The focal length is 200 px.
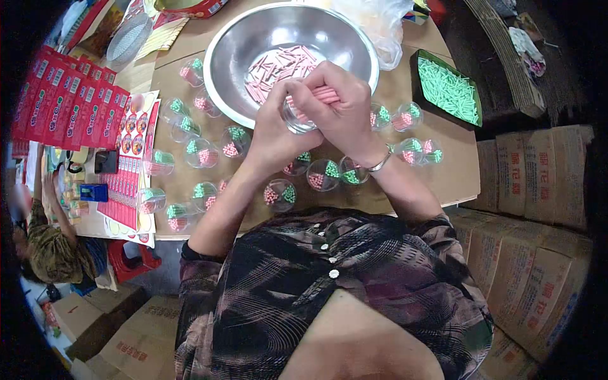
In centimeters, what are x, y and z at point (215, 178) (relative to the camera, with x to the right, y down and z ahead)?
(-20.7, -2.5, 42.2)

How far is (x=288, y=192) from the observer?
37.5 cm

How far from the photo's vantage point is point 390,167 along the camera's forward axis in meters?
0.237

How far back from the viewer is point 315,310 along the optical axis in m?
0.159

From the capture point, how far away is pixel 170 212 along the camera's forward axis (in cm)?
36.1

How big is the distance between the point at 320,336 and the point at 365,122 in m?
0.212

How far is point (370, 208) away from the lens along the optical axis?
47.5 cm

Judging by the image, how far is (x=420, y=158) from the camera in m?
0.391

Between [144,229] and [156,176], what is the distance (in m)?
0.167

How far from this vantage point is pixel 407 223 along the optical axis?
0.282 metres

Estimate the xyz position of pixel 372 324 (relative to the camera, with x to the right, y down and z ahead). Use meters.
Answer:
(0.064, 0.125, 0.138)

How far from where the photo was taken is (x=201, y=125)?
1.371 feet

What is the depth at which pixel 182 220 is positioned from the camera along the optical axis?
365mm

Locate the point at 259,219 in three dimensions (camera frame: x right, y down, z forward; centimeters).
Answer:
(-9.8, 6.8, 42.3)
